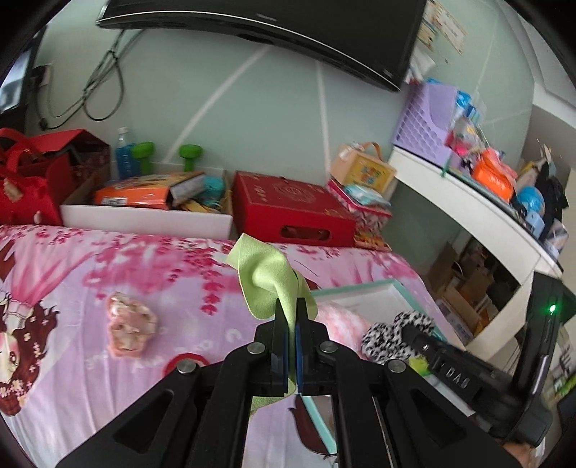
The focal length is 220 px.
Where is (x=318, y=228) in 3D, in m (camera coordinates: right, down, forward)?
(0.085, -0.051, 0.594)

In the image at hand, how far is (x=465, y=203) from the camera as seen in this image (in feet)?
1.587

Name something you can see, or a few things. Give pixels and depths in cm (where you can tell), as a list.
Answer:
- thin lime-green cloth (268, 279): 11.6 cm
- pink cartoon-print bedsheet (72, 274)
- pink scrunchie (131, 322): 19.1 cm

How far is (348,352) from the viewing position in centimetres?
7.5

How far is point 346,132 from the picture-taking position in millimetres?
713

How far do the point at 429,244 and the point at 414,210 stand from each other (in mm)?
435

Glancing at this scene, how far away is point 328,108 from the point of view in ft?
2.097

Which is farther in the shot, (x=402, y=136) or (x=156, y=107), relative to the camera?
(x=402, y=136)

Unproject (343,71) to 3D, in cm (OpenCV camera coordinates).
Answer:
(16.8, -52.1, 48.3)

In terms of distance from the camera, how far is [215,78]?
1.595 feet

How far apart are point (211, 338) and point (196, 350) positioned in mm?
27

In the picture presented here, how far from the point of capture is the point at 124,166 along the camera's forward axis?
49.5 cm

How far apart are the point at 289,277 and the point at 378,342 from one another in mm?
156

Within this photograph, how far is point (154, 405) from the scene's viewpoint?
4.6 centimetres

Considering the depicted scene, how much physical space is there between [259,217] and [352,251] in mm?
246

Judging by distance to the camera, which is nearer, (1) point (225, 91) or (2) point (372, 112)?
(1) point (225, 91)

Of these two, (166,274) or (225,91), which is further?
(225,91)

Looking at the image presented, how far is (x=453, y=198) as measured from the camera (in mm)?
523
